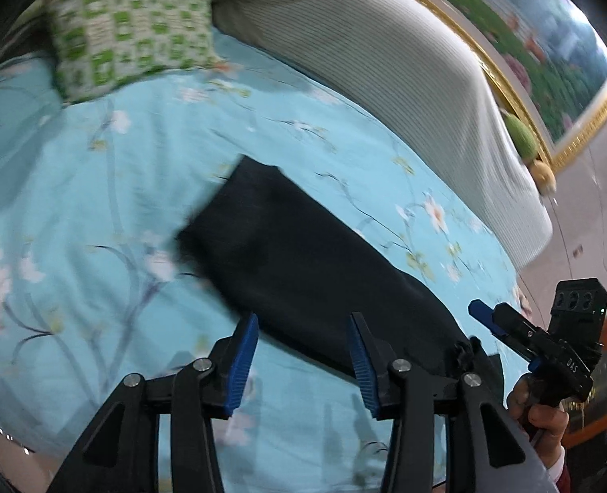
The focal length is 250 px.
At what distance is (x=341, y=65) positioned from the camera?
1.557 ft

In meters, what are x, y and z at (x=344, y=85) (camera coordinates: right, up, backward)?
(0.102, 0.396, -0.510)

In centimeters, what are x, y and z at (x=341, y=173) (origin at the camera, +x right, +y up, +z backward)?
(6.2, 11.9, -38.7)

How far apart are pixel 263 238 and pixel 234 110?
0.24 m

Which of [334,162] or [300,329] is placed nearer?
[300,329]

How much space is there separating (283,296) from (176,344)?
0.09 m

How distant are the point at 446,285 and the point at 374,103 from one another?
0.46 meters

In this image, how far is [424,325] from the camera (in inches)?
10.07

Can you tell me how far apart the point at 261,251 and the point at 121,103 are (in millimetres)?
256

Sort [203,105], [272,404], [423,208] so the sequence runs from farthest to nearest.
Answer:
[423,208] → [203,105] → [272,404]

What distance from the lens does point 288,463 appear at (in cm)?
12.4

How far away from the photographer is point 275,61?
47.0 cm

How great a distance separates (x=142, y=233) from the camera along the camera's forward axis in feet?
0.54

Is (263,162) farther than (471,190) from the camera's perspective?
No

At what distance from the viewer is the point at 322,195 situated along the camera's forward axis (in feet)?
1.07

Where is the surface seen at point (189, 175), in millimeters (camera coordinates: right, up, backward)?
(-113, 71, -220)

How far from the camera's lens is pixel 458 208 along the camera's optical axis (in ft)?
2.03

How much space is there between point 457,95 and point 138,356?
29.43 inches

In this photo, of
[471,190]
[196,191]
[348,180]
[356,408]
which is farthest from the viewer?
[471,190]

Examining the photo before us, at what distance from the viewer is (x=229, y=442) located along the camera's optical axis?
0.12 m

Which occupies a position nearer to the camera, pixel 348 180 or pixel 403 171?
pixel 348 180

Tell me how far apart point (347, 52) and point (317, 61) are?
0.246 ft

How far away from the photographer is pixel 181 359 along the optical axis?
0.438 feet
